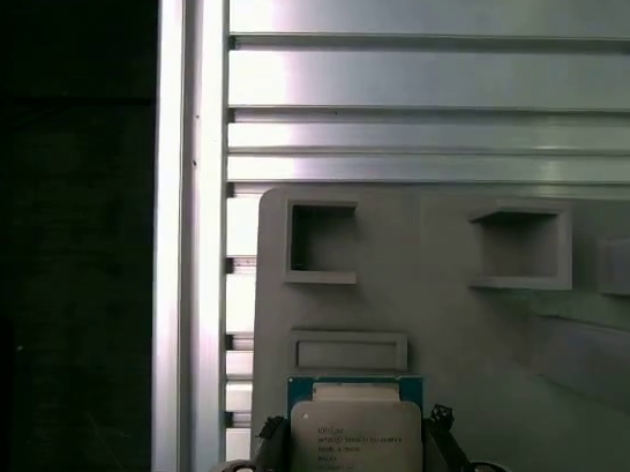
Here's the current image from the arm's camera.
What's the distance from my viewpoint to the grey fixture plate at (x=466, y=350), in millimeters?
230 millimeters
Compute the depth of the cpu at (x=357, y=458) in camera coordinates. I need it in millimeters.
143 millimeters
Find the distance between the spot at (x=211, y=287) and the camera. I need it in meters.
0.240 meters
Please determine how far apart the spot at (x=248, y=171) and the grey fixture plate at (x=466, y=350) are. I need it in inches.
5.8 inches
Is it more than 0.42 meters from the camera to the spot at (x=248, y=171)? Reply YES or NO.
NO
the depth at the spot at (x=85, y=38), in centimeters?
110.2 centimeters
